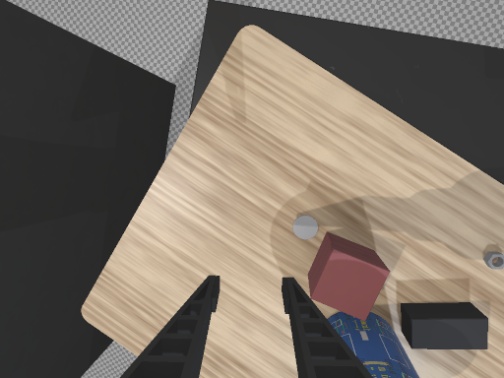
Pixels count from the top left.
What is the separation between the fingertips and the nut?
209 mm
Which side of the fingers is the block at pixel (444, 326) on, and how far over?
right by 156 mm
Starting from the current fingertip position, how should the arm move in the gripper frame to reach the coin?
right by 48 mm; up by 0 mm; forward by 90 mm
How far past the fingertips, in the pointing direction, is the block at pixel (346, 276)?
42 mm
